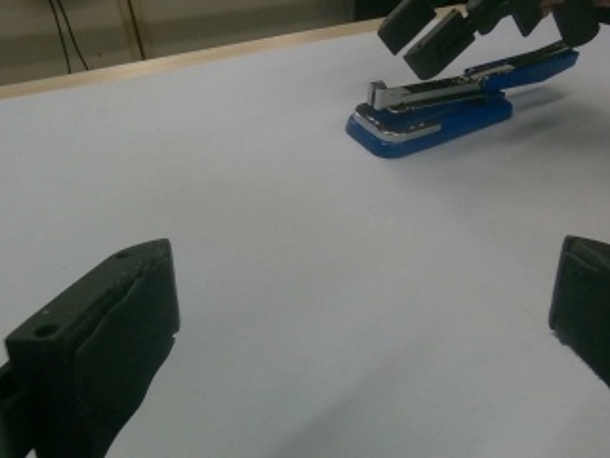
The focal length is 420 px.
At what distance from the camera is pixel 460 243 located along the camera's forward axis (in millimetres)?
220

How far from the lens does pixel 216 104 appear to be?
343 mm

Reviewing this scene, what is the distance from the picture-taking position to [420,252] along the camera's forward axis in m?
0.21

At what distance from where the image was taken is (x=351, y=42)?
45.1cm

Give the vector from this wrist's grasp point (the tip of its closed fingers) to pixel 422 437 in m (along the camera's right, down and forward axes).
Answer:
(0.028, 0.068, 0.033)

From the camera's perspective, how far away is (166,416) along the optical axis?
6.08 inches

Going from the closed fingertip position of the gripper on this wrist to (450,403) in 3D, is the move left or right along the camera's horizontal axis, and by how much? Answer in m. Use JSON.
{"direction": "right", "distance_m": 0.041}

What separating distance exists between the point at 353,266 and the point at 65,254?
148 mm

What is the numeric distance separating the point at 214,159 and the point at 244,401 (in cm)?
17.2

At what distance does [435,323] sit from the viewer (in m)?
0.18

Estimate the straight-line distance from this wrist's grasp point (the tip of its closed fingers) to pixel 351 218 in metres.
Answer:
0.12

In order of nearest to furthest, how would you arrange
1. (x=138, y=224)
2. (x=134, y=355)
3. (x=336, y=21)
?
(x=134, y=355), (x=138, y=224), (x=336, y=21)

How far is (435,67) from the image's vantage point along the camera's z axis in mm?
267

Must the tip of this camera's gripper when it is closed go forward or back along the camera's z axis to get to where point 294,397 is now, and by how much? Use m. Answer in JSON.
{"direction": "forward", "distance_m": 0.046}

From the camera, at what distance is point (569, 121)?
324mm

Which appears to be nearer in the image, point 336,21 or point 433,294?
point 433,294

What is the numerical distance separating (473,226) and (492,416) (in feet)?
0.36

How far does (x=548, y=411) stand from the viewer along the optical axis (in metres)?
0.15

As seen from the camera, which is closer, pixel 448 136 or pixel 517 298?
pixel 517 298

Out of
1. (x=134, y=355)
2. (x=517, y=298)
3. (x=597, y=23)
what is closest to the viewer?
(x=134, y=355)

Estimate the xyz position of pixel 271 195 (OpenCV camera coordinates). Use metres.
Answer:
(-0.020, -0.020, 0.253)

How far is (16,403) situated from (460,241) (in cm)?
20.6

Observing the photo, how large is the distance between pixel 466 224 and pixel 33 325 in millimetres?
215

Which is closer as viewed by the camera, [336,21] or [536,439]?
[536,439]

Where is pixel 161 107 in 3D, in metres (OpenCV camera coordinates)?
(-0.116, -0.098, 0.339)

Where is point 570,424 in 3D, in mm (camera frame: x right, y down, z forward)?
(99, 73, 149)

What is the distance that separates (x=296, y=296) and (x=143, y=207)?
4.41 inches
